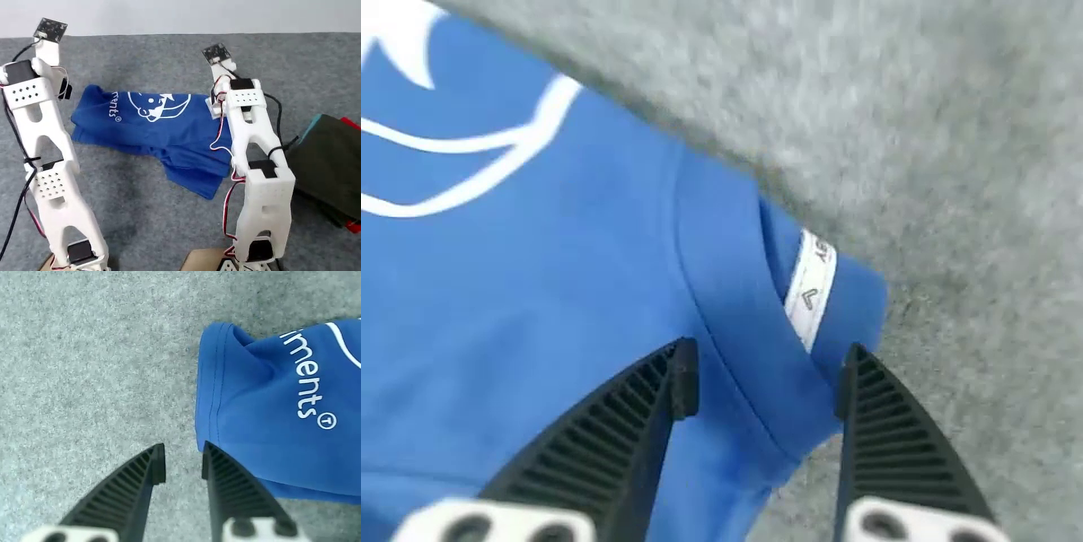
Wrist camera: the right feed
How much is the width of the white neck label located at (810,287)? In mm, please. 11 millimeters.
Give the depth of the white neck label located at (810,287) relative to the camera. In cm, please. 13.6 centimeters.
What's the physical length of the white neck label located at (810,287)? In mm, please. 26 millimeters.
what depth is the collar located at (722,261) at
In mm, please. 134 millimeters.
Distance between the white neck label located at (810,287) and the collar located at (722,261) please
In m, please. 0.025 meters.
